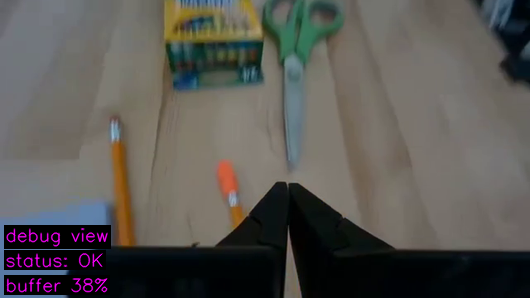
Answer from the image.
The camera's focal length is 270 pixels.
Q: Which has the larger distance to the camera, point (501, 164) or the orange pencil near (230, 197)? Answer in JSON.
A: {"result": "point (501, 164)"}
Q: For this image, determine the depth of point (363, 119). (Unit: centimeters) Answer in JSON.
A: {"result_cm": 21.4}
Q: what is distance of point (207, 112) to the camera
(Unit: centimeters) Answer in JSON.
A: {"result_cm": 19.9}
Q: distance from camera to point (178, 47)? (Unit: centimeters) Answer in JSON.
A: {"result_cm": 19.0}
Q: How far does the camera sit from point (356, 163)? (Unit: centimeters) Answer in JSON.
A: {"result_cm": 19.5}
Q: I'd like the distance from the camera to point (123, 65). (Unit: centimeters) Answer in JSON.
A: {"result_cm": 20.9}
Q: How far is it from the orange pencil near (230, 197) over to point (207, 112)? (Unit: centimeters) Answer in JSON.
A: {"result_cm": 6.9}
